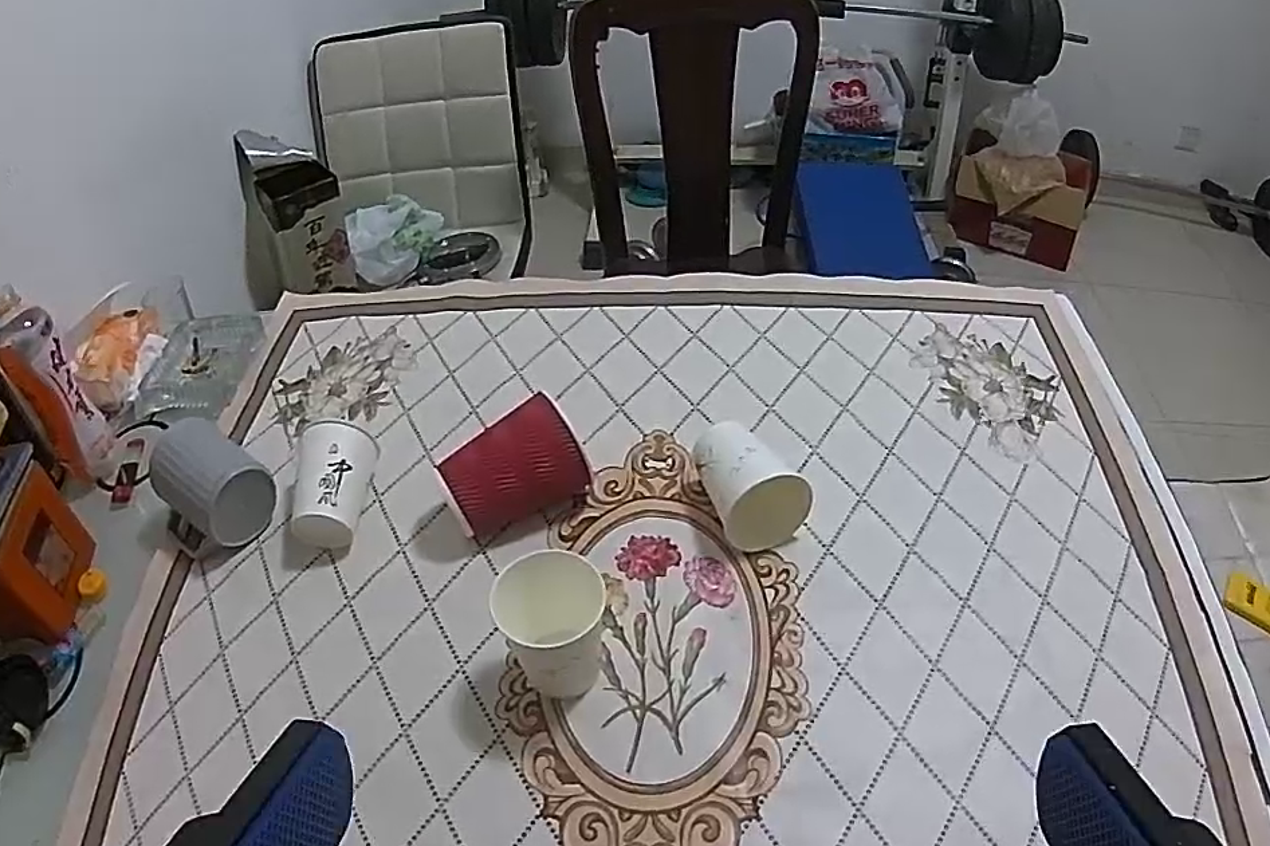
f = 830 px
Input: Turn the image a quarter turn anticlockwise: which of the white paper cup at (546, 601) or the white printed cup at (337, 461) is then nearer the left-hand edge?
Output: the white printed cup
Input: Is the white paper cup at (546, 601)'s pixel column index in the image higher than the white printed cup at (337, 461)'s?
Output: yes
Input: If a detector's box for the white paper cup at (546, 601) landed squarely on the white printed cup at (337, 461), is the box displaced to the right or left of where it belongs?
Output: left
